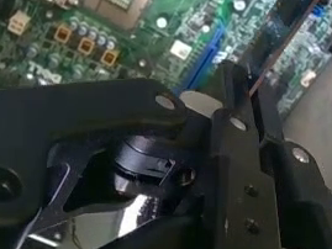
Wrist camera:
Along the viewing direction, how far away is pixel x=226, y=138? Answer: around 10.9 cm
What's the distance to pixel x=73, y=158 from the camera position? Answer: around 9.4 cm
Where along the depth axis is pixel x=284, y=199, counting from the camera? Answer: around 10.5 cm
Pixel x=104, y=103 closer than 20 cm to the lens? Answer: yes
